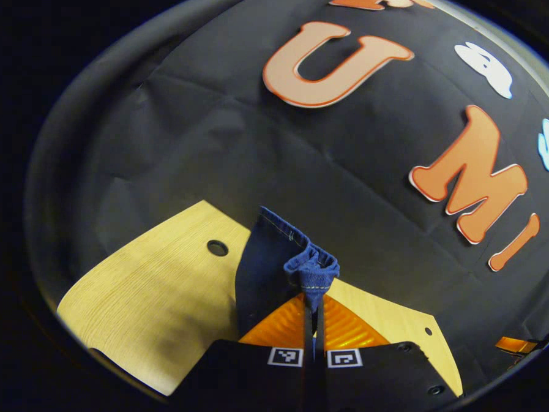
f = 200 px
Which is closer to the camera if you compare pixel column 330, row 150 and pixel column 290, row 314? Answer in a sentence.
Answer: I'd say pixel column 290, row 314.
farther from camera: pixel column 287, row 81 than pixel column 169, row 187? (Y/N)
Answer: N
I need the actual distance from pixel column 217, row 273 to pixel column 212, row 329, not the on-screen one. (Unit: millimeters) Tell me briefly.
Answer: Roughly 152 mm in a straight line.
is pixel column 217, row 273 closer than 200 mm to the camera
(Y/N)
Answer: N
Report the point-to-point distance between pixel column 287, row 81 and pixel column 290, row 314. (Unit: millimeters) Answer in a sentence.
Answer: I'd say 451 mm.
